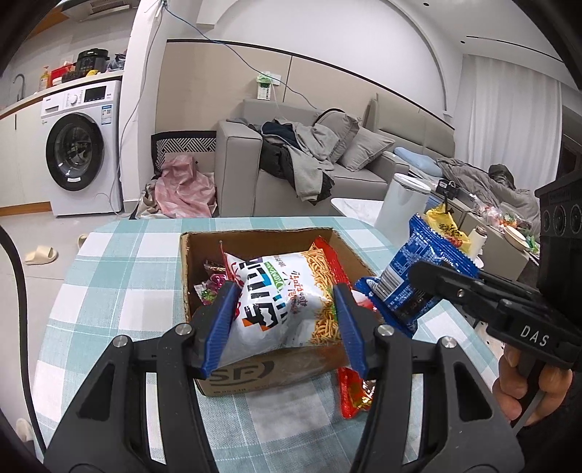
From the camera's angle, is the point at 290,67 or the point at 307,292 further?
the point at 290,67

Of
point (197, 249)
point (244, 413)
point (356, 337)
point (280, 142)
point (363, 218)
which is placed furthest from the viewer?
point (280, 142)

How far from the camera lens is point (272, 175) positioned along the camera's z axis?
4.345ft

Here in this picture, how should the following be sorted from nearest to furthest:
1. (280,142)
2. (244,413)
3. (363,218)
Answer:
(244,413) < (363,218) < (280,142)

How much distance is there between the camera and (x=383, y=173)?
1942 millimetres

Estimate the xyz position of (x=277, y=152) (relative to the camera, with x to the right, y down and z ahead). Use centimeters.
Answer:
(-4.8, -48.8, 137.5)

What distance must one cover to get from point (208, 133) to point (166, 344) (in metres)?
2.139

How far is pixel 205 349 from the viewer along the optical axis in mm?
66

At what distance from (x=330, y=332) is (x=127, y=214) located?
72.14 inches

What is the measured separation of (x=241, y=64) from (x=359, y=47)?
1.344 meters

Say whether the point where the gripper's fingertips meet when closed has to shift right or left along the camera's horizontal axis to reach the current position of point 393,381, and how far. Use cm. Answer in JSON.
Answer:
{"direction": "right", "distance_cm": 3.2}

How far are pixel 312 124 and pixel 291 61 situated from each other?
67.7 cm

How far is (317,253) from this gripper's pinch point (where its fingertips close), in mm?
29

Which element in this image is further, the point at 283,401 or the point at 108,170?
the point at 108,170

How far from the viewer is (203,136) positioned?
1867mm

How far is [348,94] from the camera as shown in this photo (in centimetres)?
203.6

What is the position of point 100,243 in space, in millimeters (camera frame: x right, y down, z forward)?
(-443, 35, 401)

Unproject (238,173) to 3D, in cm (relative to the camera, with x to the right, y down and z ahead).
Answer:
(-29.0, -33.9, 132.6)

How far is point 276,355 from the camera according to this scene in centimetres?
17.8

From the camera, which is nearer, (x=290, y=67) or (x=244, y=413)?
(x=244, y=413)

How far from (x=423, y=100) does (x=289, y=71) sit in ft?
6.941

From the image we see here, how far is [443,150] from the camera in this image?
2.884m

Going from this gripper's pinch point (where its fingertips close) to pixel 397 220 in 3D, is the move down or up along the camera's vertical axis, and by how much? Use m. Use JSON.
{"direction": "up", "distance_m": 0.066}

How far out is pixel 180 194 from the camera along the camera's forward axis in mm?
1656

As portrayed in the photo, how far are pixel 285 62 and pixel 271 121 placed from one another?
62.5cm

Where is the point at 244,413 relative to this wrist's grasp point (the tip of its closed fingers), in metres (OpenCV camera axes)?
(-0.050, 0.197, 0.076)

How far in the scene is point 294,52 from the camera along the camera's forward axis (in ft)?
5.381
